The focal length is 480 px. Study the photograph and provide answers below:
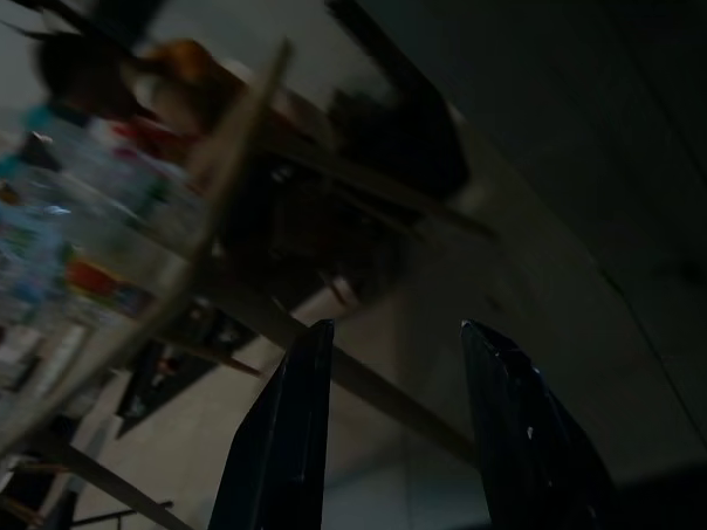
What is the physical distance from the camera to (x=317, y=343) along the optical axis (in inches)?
3.64

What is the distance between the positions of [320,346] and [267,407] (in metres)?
0.02

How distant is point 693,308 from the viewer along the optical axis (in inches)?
32.95

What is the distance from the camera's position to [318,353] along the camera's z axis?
0.09 meters

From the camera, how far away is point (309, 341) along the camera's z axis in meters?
0.09

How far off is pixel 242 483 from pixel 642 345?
0.98 meters

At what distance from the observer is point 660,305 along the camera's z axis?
2.869ft

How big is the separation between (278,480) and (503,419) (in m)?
0.04

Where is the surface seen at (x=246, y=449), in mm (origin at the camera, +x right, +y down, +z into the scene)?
(-16, 28, 73)

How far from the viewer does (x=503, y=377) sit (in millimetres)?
85

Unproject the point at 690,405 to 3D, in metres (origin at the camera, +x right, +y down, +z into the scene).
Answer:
(0.547, 0.228, 0.758)

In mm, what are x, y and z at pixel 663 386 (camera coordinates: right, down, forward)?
(536, 211, 810)

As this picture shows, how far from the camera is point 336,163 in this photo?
104.1 cm

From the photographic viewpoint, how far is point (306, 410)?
77 mm

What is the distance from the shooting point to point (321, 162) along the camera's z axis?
1002 millimetres
